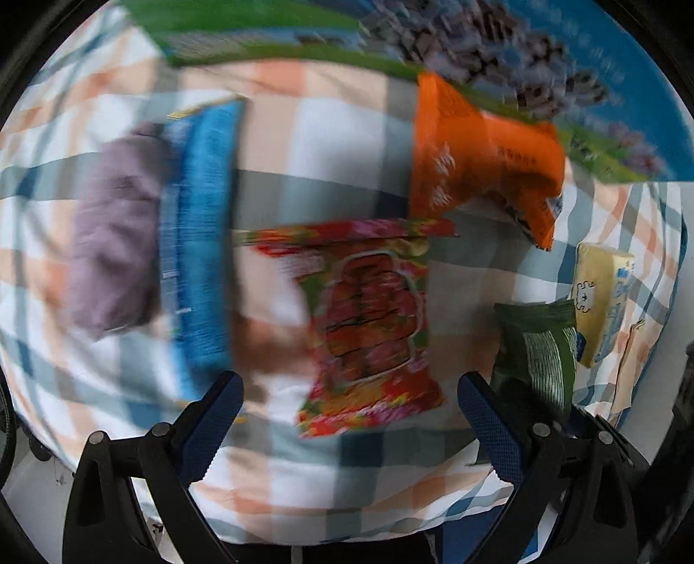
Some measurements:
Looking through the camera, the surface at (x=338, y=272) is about 11 centimetres away.
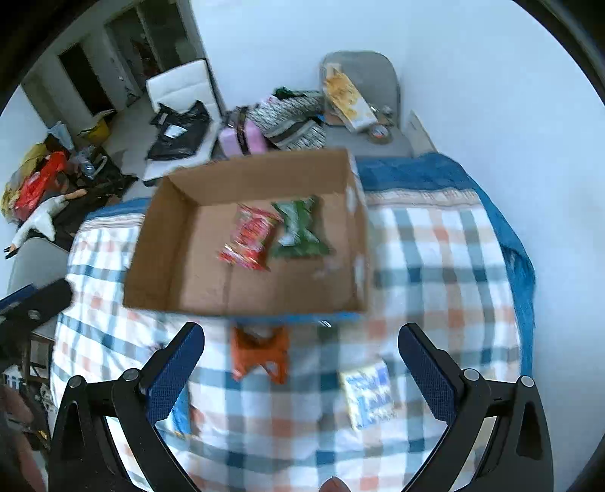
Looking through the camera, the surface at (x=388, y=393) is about 25 centimetres away.
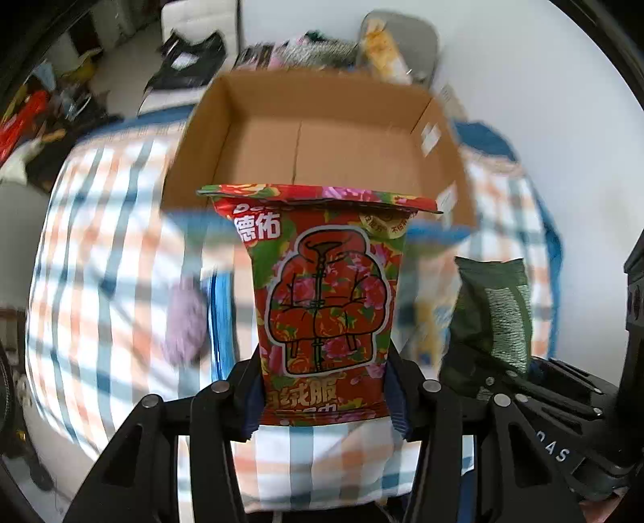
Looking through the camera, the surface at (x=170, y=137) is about 22 centimetres away.
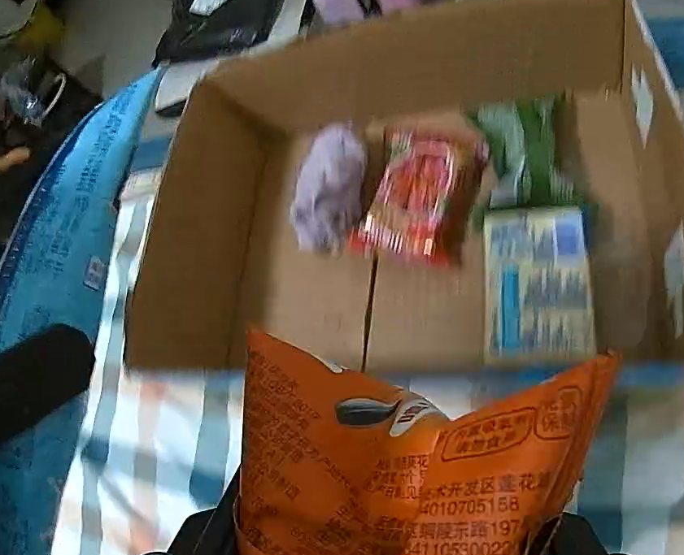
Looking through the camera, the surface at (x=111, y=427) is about 43 centimetres away.
